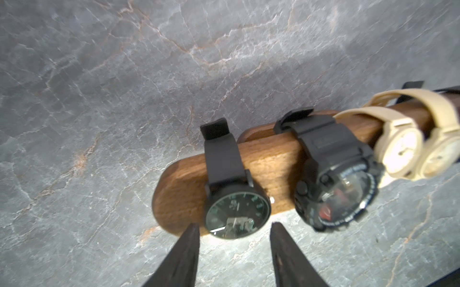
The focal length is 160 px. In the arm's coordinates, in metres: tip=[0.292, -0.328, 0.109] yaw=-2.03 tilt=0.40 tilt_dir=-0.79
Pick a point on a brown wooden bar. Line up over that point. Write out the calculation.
Brown wooden bar: at (273, 156)
Going straight down, the gripper lands at: (232, 232)
Gap right in the image ≈ 0.025 m
Gap up in the image ≈ 0.042 m
Image right, in the arm's axes = (cos(yaw), sin(yaw)) = (cos(-2.03), sin(-2.03)) = (-0.443, -0.896)
Image up, in the arm's axes = (-sin(yaw), cos(yaw)) = (0.896, -0.443)
Move = gap right · image right + gap up · image up = 0.025 · (-0.443, -0.896) + 0.042 · (0.896, -0.443) = (0.027, -0.041) m
Target = tip + move = (0.292, -0.328) + (0.027, -0.041) = (0.319, -0.369) m
Length of the move = √(0.027² + (-0.041)²) = 0.049 m
Lined up before moving (within 0.02 m)? 0.049 ≥ 0.02, so no
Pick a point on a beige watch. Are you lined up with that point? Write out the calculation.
Beige watch: at (398, 146)
Going straight down, the gripper lands at: (232, 232)
Gap right in the image ≈ 0.099 m
Gap up in the image ≈ 0.047 m
Image right, in the arm's axes = (cos(yaw), sin(yaw)) = (cos(-2.03), sin(-2.03)) = (-0.443, -0.896)
Image up, in the arm's axes = (-sin(yaw), cos(yaw)) = (0.896, -0.443)
Move = gap right · image right + gap up · image up = 0.099 · (-0.443, -0.896) + 0.047 · (0.896, -0.443) = (-0.002, -0.110) m
Target = tip + move = (0.292, -0.328) + (-0.002, -0.110) = (0.290, -0.438) m
Length of the move = √((-0.002)² + (-0.110)²) = 0.110 m
Lined up (within 0.02 m)? 0.110 ≥ 0.02, so no
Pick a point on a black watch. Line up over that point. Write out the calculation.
Black watch: at (238, 207)
Going straight down, the gripper lands at: (232, 232)
Gap right in the image ≈ 0.003 m
Gap up in the image ≈ 0.017 m
Image right, in the arm's axes = (cos(yaw), sin(yaw)) = (cos(-2.03), sin(-2.03)) = (-0.443, -0.896)
Image up, in the arm's axes = (-sin(yaw), cos(yaw)) = (0.896, -0.443)
Move = gap right · image right + gap up · image up = 0.003 · (-0.443, -0.896) + 0.017 · (0.896, -0.443) = (0.014, -0.010) m
Target = tip + move = (0.292, -0.328) + (0.014, -0.010) = (0.306, -0.338) m
Length of the move = √(0.014² + (-0.010)²) = 0.017 m
Lined up before moving (within 0.02 m)? 0.017 < 0.02, so yes
